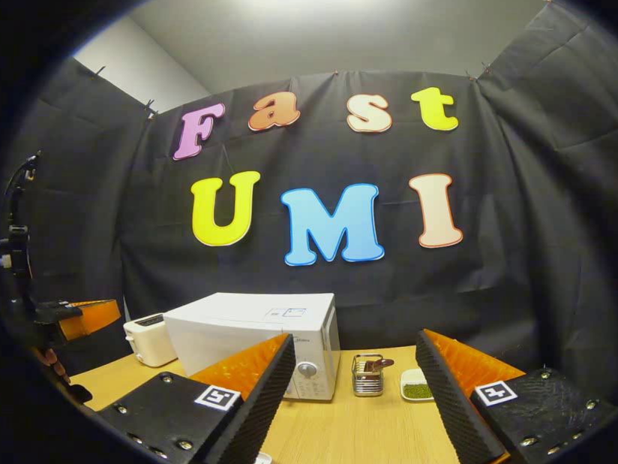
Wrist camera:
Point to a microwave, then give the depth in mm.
(253,322), 489 millimetres
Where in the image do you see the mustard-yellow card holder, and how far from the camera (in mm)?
I'd need a view that shows the mustard-yellow card holder, and this one doesn't.
